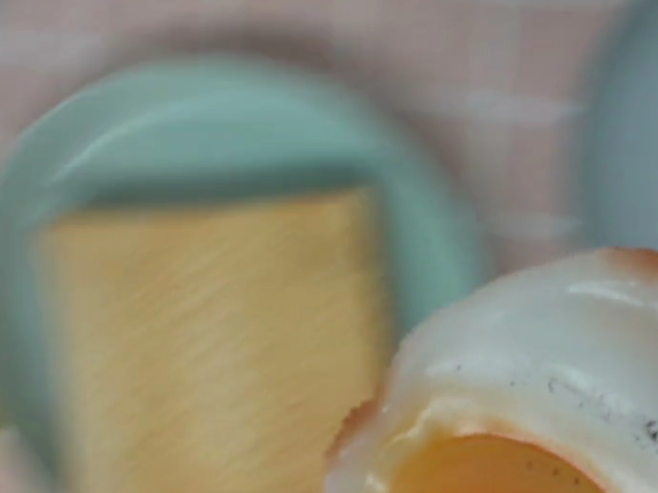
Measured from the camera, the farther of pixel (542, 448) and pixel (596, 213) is pixel (596, 213).
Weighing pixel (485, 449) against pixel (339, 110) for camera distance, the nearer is pixel (485, 449).
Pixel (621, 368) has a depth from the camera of 4 inches.
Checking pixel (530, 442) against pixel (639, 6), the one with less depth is pixel (530, 442).
